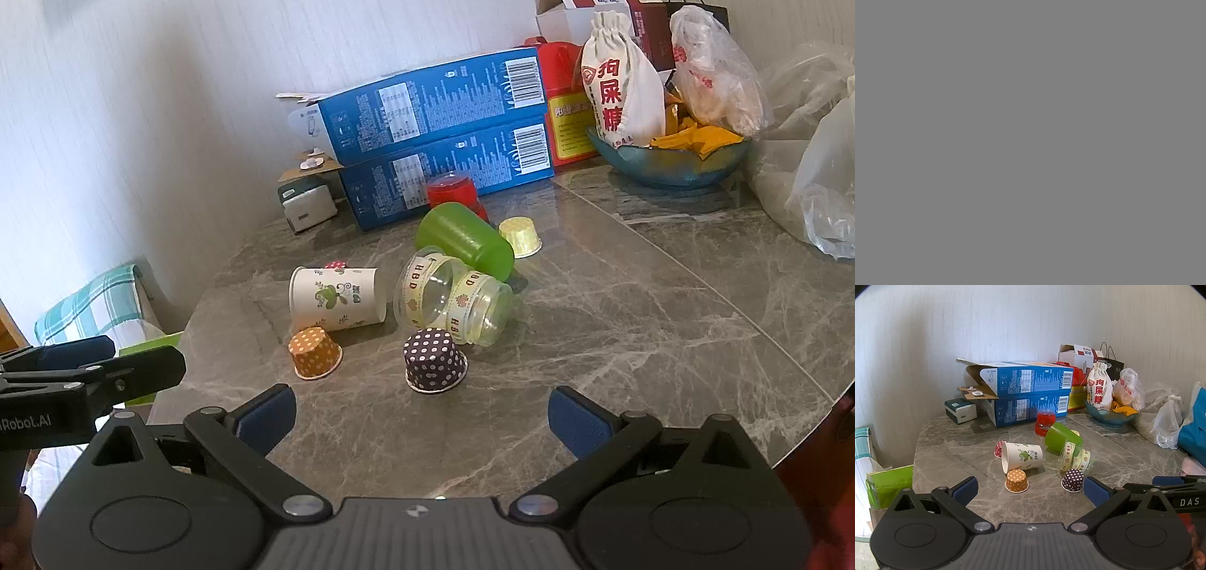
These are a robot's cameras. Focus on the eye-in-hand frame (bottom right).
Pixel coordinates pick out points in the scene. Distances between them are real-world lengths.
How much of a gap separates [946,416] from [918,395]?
162 mm

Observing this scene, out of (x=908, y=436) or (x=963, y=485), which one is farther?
(x=908, y=436)

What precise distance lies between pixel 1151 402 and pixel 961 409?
0.789 metres

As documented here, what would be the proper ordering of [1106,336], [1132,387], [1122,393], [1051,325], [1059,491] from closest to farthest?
[1059,491] → [1132,387] → [1122,393] → [1051,325] → [1106,336]

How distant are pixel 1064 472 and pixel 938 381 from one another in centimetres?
60.9

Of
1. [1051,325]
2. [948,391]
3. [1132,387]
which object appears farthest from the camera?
[1051,325]

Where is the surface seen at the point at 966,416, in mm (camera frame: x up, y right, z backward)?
(88, -240, -584)

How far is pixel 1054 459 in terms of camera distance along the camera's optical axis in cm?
41.3

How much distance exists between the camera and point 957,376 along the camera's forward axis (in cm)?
62.0

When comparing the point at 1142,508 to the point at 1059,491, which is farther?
the point at 1059,491

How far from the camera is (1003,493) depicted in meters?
0.310

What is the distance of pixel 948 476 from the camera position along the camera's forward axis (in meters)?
0.340

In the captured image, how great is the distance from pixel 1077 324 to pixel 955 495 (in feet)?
3.494

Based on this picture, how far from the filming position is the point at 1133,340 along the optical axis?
2.382 feet

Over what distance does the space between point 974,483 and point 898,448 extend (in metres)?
0.740

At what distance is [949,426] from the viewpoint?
1.821 feet

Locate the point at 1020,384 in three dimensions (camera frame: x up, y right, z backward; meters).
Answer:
(0.180, -0.032, -0.508)

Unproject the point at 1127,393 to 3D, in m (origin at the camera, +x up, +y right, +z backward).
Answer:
(0.184, 0.380, -0.546)

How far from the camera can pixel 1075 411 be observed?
2.359 feet

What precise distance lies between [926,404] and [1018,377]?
0.427 metres

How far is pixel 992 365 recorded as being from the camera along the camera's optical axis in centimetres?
49.8

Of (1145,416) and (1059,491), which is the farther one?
(1145,416)

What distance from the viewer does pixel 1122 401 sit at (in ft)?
1.896
